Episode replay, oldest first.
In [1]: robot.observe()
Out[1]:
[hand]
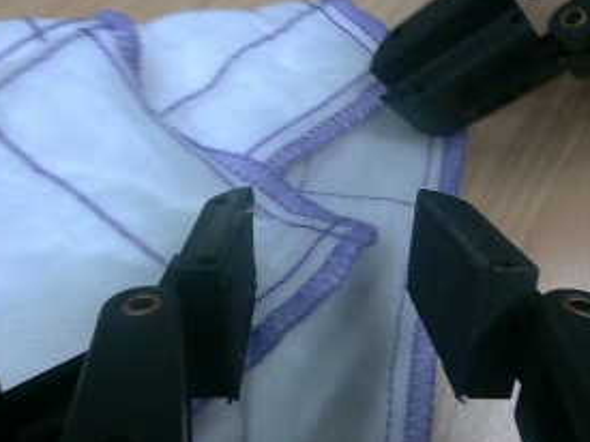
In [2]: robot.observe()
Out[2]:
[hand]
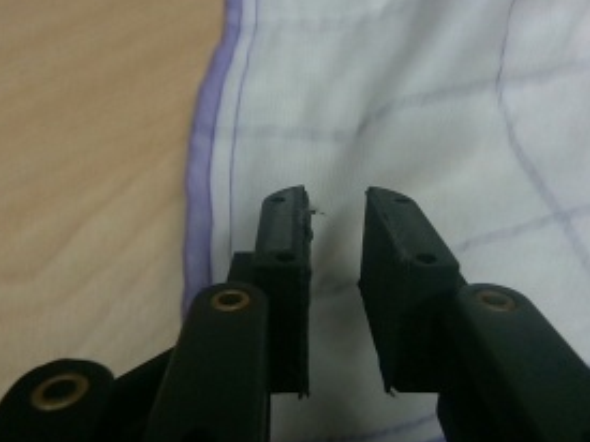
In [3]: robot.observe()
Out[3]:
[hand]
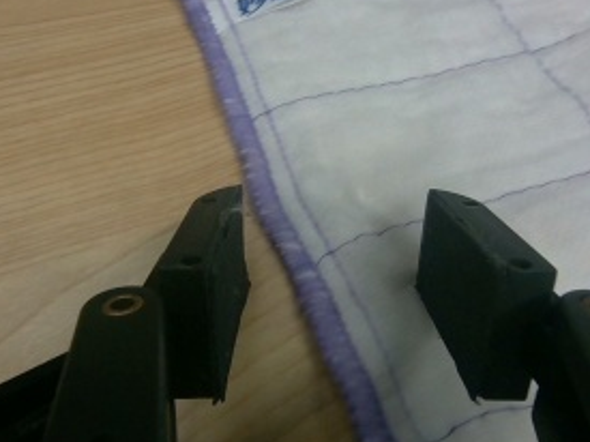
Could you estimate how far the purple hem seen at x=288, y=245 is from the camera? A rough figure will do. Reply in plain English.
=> 114 millimeters, roughly.
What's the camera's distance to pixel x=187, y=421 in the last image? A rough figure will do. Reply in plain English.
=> The depth is 94 millimeters.
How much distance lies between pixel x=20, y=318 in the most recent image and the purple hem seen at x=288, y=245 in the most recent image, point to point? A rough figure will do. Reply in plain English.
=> Just about 62 millimeters.
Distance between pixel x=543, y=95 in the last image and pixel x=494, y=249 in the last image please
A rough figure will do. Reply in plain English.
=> Close to 91 millimeters.
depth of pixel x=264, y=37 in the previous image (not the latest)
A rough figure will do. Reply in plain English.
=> I'd estimate 151 millimeters.
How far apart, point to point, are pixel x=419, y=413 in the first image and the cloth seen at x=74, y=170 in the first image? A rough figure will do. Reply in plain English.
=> About 100 millimeters apart.
